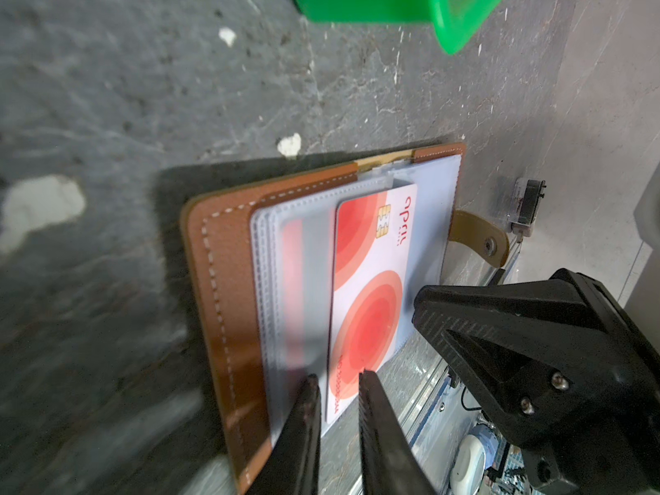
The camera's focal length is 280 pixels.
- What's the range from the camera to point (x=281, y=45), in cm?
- About 6.7 centimetres.
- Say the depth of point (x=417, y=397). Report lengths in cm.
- About 24.9 centimetres.
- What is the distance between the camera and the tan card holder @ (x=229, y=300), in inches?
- About 2.6 inches.
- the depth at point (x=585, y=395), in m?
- About 0.113 metres.
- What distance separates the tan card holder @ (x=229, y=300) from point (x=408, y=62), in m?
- About 0.107 metres.
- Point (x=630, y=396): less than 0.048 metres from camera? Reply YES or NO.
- NO.
